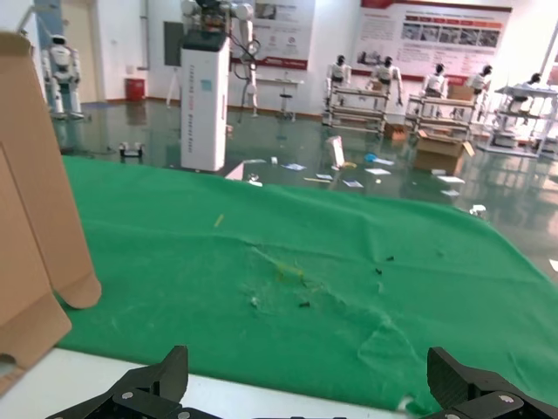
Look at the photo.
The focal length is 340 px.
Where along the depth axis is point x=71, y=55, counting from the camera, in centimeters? 443.7 centimeters
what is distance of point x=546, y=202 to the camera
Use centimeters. 338.1 centimeters
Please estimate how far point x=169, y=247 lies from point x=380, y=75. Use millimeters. 5855 millimeters
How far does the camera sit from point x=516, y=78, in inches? 197.0 inches
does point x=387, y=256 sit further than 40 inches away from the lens nope
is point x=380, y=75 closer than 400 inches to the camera yep
